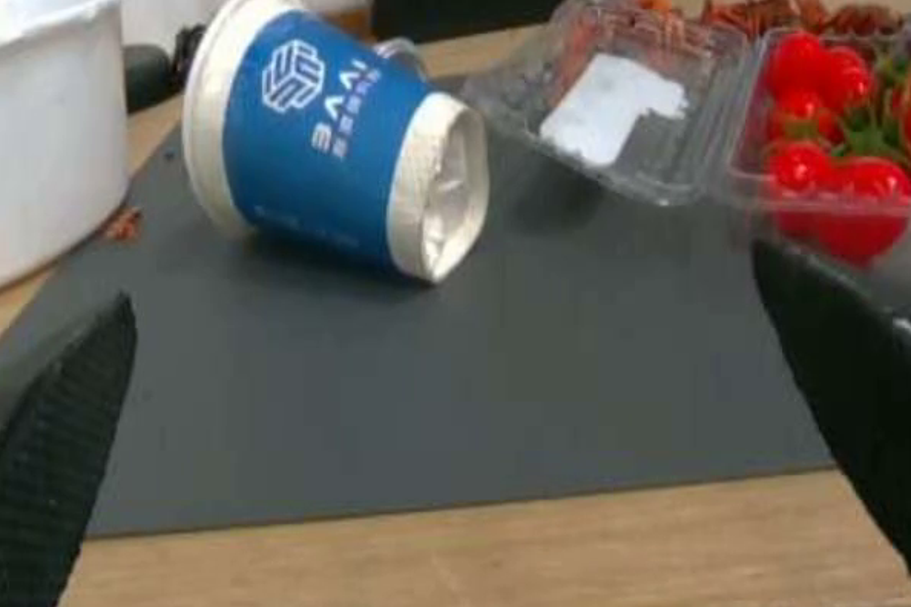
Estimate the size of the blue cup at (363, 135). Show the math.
Physical size ≈ 13.1 cm
Edges: (185, 93), (486, 165)
Apparent size = √((486 − 185)² + (165 − 93)²) = 309 px
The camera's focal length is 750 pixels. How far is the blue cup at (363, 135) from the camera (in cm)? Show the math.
Distance from the camera = focal length × physical size ÷ apparent size = 750 × 13.1 ÷ 309 = 31.8 cm
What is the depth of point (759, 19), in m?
0.470
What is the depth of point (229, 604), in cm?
18.8
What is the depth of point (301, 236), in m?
0.322
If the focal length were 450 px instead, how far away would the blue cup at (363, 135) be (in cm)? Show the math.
Distance from the camera = focal length × physical size ÷ apparent size = 450 × 13.1 ÷ 309 = 19.1 cm
